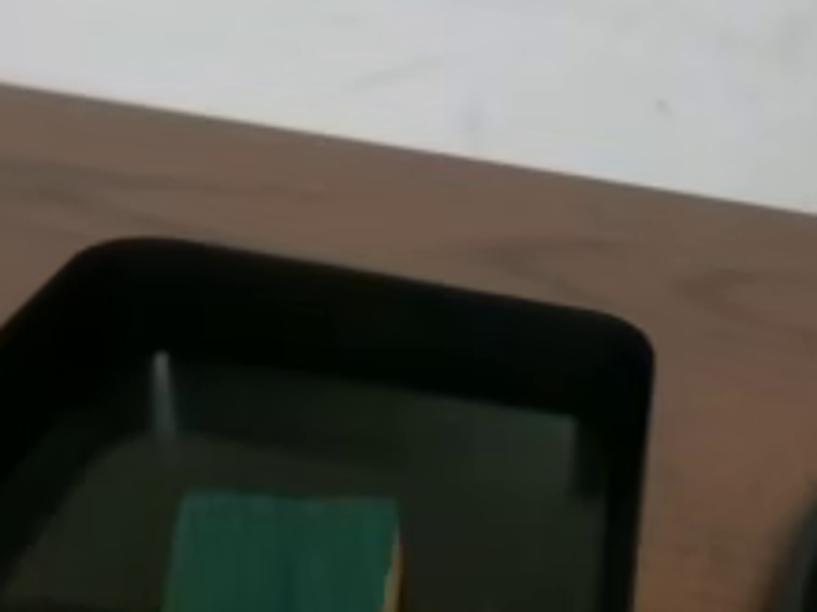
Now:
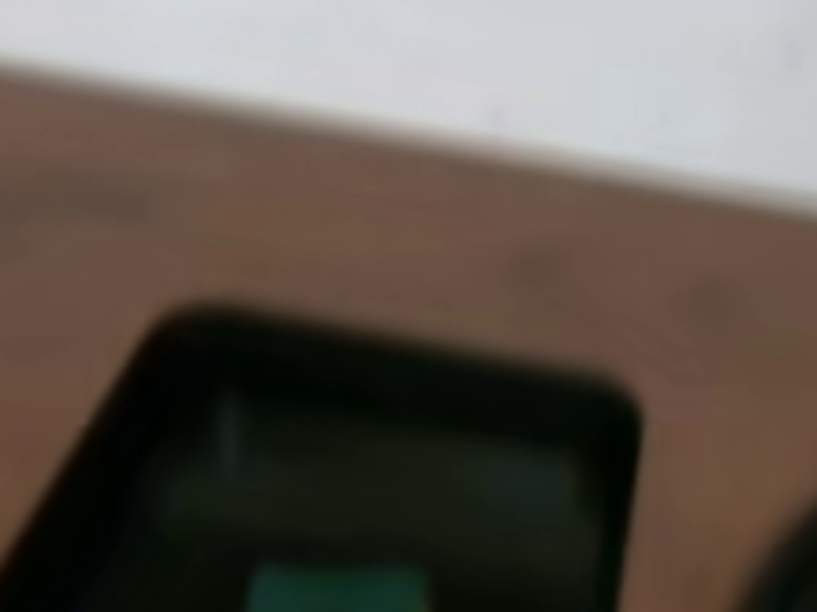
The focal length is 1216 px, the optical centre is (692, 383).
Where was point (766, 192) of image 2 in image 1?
[764, 200]
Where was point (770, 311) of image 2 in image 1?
[779, 299]
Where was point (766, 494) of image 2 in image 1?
[794, 463]
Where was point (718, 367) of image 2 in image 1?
[727, 346]
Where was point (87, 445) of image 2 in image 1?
out of view
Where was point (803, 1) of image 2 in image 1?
out of view
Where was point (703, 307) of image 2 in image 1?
[705, 295]
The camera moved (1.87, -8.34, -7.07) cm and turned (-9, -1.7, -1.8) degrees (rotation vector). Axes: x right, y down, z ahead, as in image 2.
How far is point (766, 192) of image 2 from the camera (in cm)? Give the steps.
Same point in image 1: (764, 200)
Lens distortion: small
With the camera's turn undone = (764, 200) rotated by (9, 1.7, 1.8) degrees = (813, 1)
Shift in y = 1 - 192 = -191 px
Pixels from centre = 1 - 383 = -382 px
Depth = (focal length * move down - pixels from centre * move ahead) / shift = (1216 * (-8.34) - (-382) * (-7.07)) / (-191) = (-10141.44 - 2700.74) / (-191) = -12842.18 / (-191) = 67.2 cm
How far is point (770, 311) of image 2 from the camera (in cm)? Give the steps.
Same point in image 1: (779, 299)
Lens distortion: small
With the camera's turn undone = (779, 299) rotated by (9, 1.7, 1.8) degrees = (824, 106)
Shift in y = 106 - 311 = -205 px
Pixels from centre = 106 - 383 = -277 px
Depth = (focal length * move down - pixels from centre * move ahead) / shift = (1216 * (-8.34) - (-277) * (-7.07)) / (-205) = (-10141.44 - 1958.39) / (-205) = -12099.83 / (-205) = 59.0 cm
